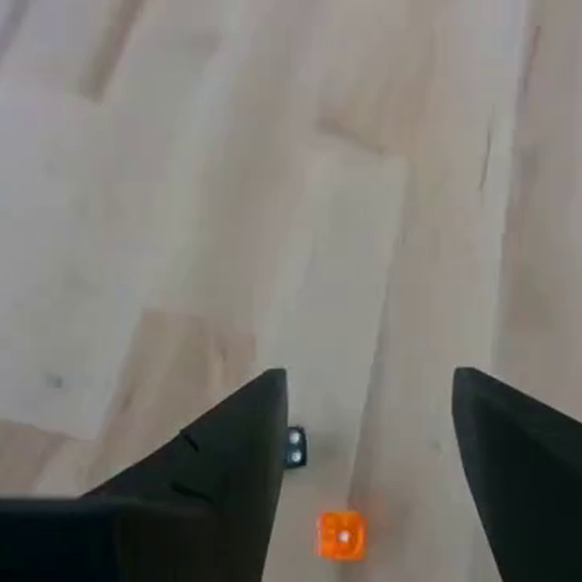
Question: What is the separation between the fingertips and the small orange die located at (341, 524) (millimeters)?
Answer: 82 millimeters

